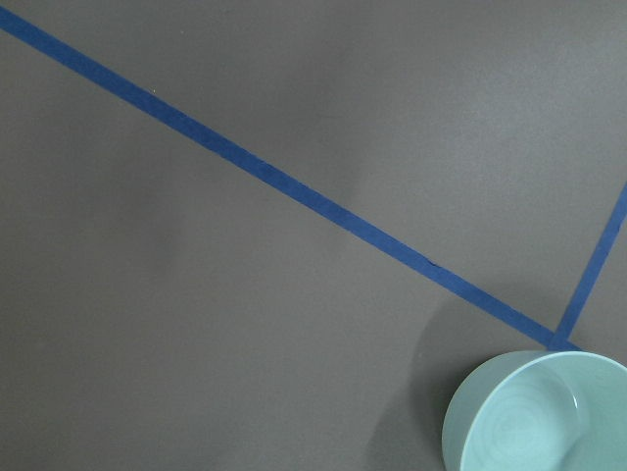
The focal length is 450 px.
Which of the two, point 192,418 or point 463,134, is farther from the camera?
point 463,134

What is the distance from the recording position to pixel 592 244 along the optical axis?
277 millimetres

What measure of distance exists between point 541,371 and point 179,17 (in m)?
0.283

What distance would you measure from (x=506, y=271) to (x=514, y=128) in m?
0.085

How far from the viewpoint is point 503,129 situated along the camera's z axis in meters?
0.268

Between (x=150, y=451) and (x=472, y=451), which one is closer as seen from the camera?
(x=150, y=451)

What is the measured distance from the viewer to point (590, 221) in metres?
0.277

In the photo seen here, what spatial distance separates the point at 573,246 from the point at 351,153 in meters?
0.148

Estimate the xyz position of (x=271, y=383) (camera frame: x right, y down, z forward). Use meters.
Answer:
(-0.023, 0.080, 0.250)

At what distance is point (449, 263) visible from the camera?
0.867 feet

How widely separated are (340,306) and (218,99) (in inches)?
5.17

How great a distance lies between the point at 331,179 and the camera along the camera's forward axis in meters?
0.254

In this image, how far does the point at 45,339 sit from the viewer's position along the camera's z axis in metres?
0.233

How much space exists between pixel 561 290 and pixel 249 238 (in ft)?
0.622

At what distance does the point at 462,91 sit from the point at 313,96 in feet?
0.290

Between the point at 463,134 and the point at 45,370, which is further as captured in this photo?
the point at 463,134

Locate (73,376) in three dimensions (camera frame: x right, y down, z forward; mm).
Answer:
(-124, 72, 235)

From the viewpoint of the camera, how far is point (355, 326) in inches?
10.10

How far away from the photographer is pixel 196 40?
244 mm

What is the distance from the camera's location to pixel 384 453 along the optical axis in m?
0.259

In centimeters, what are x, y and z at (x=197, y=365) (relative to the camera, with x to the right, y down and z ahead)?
(-6.2, 6.9, 24.4)
